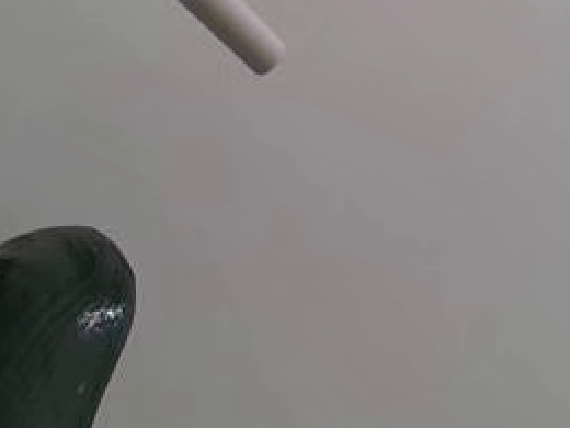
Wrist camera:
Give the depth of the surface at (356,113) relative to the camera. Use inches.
20.1 in
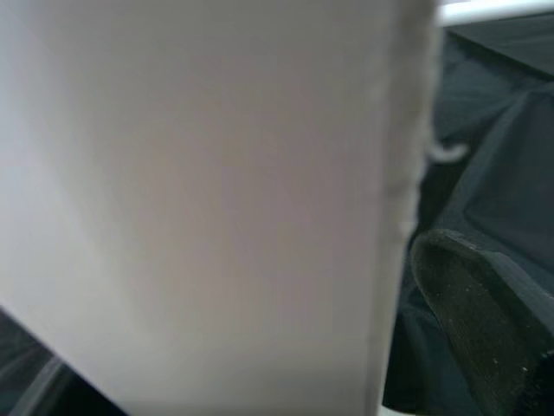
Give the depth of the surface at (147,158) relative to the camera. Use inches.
1.9 in
